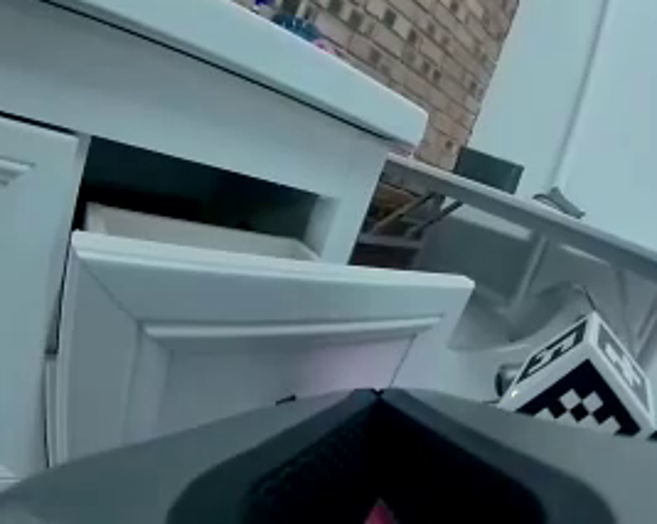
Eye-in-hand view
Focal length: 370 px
camera depth of point 92,444: 6.6 in.
distance camera to point 114,47: 10.0 in.
point 358,148 camera range: 17.2 in.
